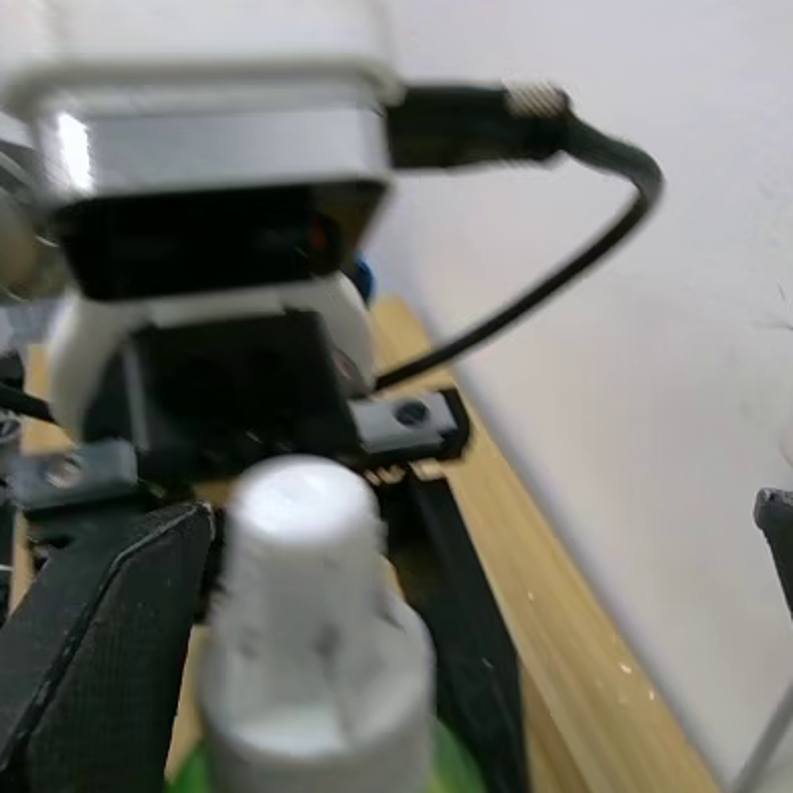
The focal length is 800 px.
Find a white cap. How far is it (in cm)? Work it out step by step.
Position in the image: (314, 682)
Endpoints: (203, 659), (431, 659)
Apparent span = 431 − 203 = 228 px
Real span ≈ 2.8 cm
Depth = focal length × real span / apparent span = 800 × 2.8 / 228 = 9.8 cm
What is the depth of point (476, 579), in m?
0.144
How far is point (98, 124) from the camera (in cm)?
8.9
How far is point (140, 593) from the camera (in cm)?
7.9
